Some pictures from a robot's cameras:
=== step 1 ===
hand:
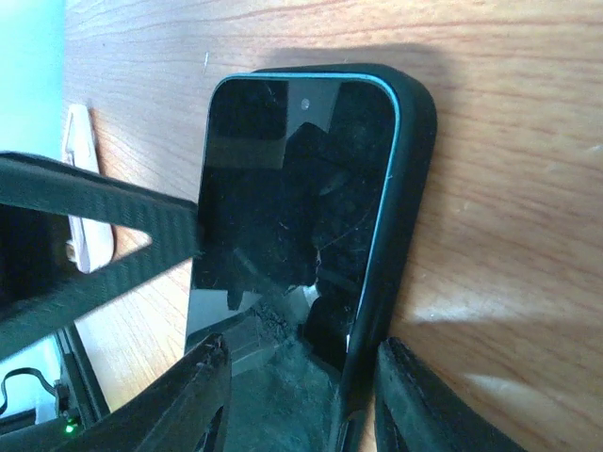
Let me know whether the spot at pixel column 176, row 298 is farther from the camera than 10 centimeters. Yes.
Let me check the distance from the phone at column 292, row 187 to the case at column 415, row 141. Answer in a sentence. A straight line from the phone at column 292, row 187 to the case at column 415, row 141 would be 3.6 centimeters long.
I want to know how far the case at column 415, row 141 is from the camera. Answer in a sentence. The distance from the camera to the case at column 415, row 141 is 7.9 centimeters.
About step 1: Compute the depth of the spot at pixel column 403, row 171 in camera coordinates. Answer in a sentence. Relative to the camera, the spot at pixel column 403, row 171 sits at a depth of 7.9 centimeters.
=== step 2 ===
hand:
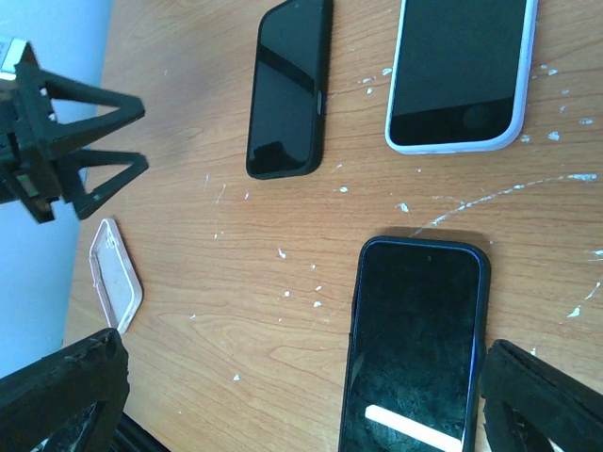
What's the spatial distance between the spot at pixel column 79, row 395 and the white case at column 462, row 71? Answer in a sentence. A string stretched from the spot at pixel column 79, row 395 to the white case at column 462, row 71 would measure 22.2 centimeters.
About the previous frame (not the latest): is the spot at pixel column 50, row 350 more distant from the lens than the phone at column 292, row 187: Yes.
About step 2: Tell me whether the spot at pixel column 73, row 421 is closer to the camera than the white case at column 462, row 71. Yes.
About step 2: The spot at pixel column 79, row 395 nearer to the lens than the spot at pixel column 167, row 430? Yes.
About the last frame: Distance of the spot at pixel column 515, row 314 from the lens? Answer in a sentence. The camera sees the spot at pixel column 515, row 314 at a depth of 18.3 centimeters.
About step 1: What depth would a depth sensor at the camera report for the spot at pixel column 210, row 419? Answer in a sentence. The scene depth at the spot at pixel column 210, row 419 is 8.0 centimeters.
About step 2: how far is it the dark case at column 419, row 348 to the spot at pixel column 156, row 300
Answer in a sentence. The Euclidean distance from the dark case at column 419, row 348 to the spot at pixel column 156, row 300 measures 30.5 centimeters.
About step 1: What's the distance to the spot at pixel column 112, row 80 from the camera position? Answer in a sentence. Relative to the camera, the spot at pixel column 112, row 80 sits at a depth of 26.9 centimeters.
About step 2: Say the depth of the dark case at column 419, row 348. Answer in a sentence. Measured from the camera, the dark case at column 419, row 348 is 20.1 centimeters away.
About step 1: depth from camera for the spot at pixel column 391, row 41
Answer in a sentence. Looking through the camera, the spot at pixel column 391, row 41 is about 9.4 centimeters away.
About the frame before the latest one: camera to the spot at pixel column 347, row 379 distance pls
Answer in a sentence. The distance between the lens and the spot at pixel column 347, row 379 is 9.1 centimeters.
